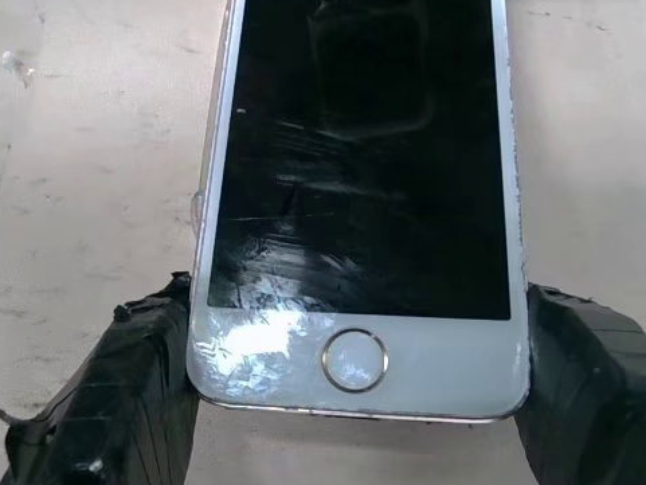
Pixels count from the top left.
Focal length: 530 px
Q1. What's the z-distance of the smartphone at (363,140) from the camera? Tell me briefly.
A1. The range from the camera to the smartphone at (363,140) is 96 millimeters.

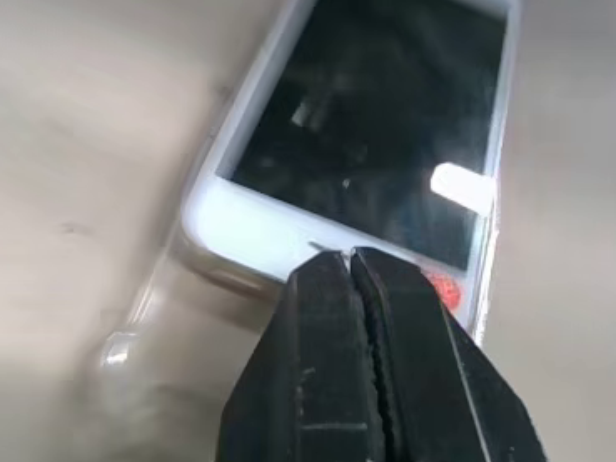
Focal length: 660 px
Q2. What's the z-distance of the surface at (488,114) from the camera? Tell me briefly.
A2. The range from the camera to the surface at (488,114) is 157 millimeters.

